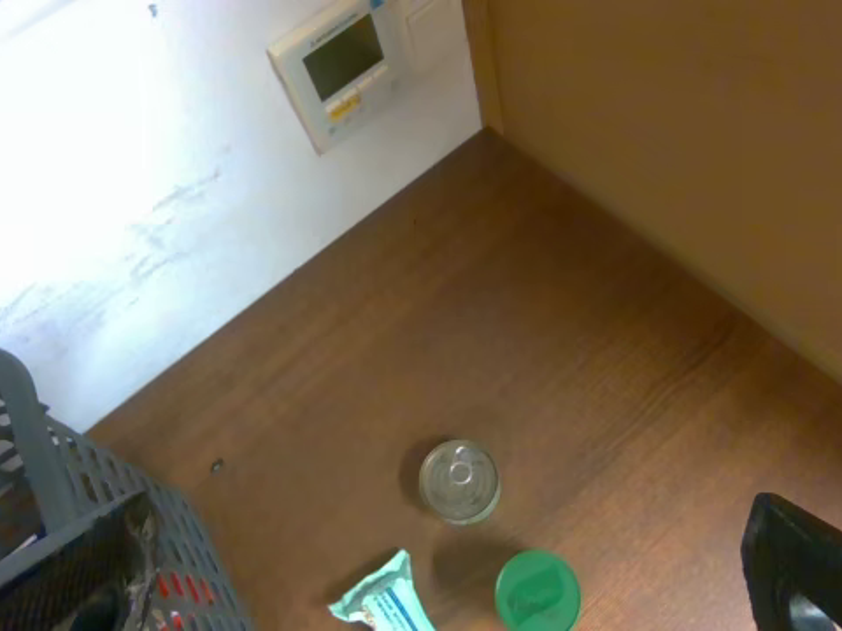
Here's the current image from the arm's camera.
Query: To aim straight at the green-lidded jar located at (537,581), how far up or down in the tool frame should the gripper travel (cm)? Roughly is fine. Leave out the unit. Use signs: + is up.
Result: -30
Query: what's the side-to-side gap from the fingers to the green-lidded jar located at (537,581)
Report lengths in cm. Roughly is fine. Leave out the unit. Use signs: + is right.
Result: 6
